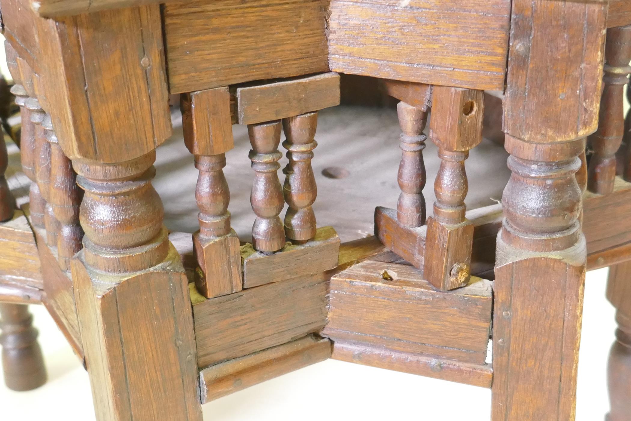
Query: Camera distance of the wooden block at <409, 312>?
Result: 59.5 cm
Query: Any idea how wide the turned wooden baluster at <64, 200> is?
Result: 1.6 cm
Query: What's the end-to-end length of the carved spindle gallery at <212, 191>?
Result: 9.5 cm
Query: How long is the wooden block at <409, 312> in actual size?
Result: 8.2 cm
Query: Length of the turned wooden baluster at <64, 200>?
Result: 7.6 cm
